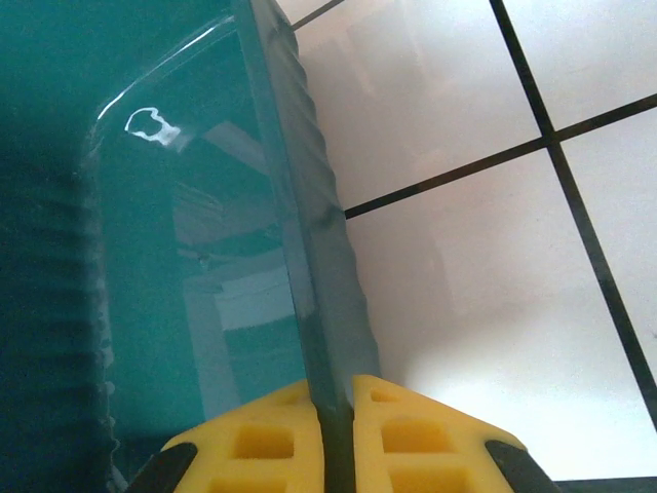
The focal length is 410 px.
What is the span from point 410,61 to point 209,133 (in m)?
0.093

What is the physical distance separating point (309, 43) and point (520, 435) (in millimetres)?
177

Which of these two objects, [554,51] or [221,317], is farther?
[221,317]

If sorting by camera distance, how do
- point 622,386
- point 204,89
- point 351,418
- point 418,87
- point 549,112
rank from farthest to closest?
point 204,89
point 418,87
point 549,112
point 622,386
point 351,418

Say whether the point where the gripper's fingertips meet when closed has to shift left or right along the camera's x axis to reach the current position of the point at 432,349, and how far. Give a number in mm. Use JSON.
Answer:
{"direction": "right", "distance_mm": 33}

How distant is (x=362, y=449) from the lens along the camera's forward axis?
0.061 m

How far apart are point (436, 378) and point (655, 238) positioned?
7.5 cm

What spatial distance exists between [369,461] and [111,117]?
22.3 centimetres

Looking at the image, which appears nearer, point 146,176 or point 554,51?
point 554,51

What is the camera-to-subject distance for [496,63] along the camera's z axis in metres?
0.143

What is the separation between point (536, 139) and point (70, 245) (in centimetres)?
21.6

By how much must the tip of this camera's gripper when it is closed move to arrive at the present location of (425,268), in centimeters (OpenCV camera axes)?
(3.2, -2.8, 4.9)

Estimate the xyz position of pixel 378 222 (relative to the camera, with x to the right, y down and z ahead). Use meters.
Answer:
(0.019, -0.011, 0.154)

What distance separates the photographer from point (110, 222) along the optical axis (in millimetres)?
209

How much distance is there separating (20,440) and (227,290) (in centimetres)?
10.5

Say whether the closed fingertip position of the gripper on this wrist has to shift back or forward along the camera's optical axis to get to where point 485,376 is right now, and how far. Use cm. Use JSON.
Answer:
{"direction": "forward", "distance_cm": 3.4}

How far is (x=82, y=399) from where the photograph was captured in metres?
0.189

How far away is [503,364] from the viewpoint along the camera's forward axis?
0.411ft

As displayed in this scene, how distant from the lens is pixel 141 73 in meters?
0.204

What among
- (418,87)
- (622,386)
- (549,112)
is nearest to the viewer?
(622,386)

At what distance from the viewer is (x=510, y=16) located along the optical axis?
0.144m

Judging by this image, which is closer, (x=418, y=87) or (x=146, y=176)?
(x=418, y=87)

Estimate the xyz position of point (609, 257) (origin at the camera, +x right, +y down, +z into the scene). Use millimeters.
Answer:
(82, 2, 117)

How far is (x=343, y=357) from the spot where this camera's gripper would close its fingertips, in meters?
0.015

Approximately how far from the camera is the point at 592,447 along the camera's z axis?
0.111 meters

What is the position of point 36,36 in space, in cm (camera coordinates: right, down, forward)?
(-12.8, -9.4, 17.6)

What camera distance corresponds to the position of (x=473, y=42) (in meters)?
0.148
